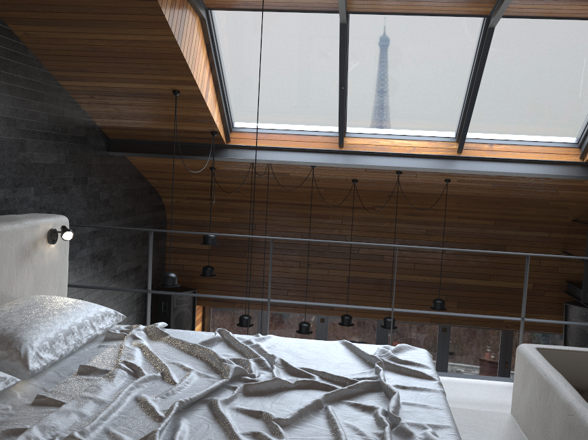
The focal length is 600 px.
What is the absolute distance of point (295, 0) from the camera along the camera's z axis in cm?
525

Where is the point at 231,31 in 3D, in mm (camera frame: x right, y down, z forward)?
(-614, -1855, 5879)

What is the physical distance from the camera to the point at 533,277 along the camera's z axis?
28.6 feet

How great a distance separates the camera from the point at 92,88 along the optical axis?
5.82 m

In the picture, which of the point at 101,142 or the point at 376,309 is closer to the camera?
the point at 376,309

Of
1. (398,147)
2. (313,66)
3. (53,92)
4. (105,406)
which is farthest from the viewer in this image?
(398,147)

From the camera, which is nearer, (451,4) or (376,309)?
(376,309)

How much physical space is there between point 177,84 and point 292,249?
4.05m

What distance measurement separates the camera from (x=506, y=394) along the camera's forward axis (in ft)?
13.1

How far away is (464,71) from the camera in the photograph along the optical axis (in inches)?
234

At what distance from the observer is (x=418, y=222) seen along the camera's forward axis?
8711 mm

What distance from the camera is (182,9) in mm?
5002

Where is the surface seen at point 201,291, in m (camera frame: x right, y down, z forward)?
(-1.43, 1.10, 9.30)

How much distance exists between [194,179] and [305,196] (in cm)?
154

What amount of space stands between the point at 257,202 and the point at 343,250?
1474mm

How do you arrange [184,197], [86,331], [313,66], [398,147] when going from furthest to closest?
[184,197]
[398,147]
[313,66]
[86,331]

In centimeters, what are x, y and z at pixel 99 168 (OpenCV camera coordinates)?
(-219, -58, 678)

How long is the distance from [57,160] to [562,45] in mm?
4933

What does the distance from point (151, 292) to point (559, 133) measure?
466cm

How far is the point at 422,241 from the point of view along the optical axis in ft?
29.1

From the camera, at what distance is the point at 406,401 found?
2123 millimetres

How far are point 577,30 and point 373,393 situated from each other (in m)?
4.63

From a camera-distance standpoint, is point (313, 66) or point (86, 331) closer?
point (86, 331)
